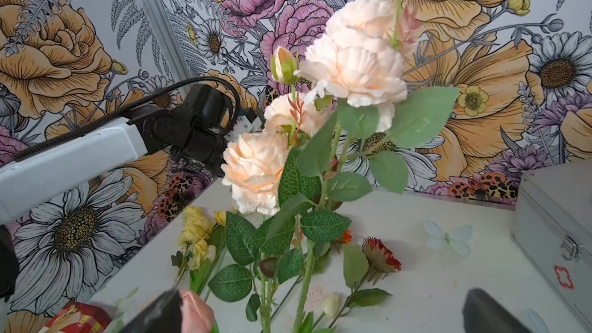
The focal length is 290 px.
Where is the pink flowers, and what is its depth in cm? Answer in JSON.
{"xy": [357, 69], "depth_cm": 16.8}
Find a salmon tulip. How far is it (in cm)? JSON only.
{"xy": [194, 317], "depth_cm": 25.3}
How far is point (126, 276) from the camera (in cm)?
70.0
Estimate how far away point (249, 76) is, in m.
0.86
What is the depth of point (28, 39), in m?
0.62
